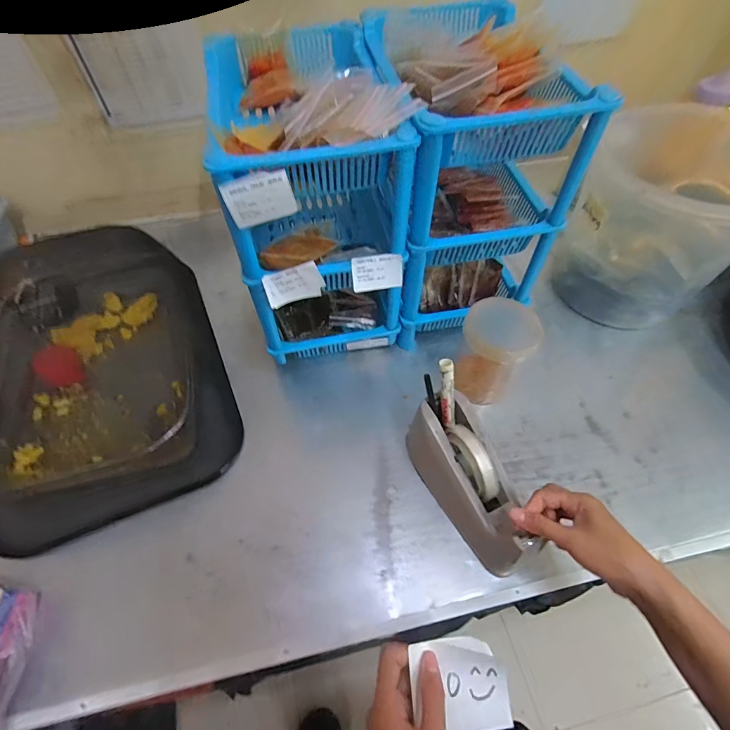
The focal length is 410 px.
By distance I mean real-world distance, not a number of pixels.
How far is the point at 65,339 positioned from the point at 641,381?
2.876ft

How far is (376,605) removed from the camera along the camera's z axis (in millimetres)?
459

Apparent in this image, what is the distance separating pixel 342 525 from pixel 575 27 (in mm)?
1017

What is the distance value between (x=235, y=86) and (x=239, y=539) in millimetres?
562

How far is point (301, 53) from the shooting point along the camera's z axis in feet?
1.734

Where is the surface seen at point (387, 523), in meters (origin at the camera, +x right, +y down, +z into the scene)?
(0.028, 0.196, 0.502)

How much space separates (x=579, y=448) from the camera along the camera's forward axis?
1.825 feet

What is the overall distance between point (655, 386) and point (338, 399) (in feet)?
1.513

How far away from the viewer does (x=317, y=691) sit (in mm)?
1069

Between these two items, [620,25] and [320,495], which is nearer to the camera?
[320,495]

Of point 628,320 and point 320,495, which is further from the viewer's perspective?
point 628,320

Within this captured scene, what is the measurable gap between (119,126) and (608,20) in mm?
974

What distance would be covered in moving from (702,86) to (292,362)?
0.787 meters

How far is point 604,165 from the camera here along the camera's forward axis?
558 mm

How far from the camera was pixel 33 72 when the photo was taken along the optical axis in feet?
2.177

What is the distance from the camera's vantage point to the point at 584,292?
668 millimetres

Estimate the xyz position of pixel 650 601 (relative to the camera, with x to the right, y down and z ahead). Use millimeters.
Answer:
(227, 188, 325)

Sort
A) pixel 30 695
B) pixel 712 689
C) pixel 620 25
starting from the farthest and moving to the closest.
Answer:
pixel 620 25 → pixel 30 695 → pixel 712 689

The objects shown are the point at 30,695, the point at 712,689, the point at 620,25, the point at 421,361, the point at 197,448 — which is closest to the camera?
the point at 712,689

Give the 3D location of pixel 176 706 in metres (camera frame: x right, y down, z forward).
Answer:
(-0.483, 0.876, 1.027)

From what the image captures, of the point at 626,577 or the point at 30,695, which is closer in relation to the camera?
the point at 626,577

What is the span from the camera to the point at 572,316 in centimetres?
69.0

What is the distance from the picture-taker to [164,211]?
0.929 m
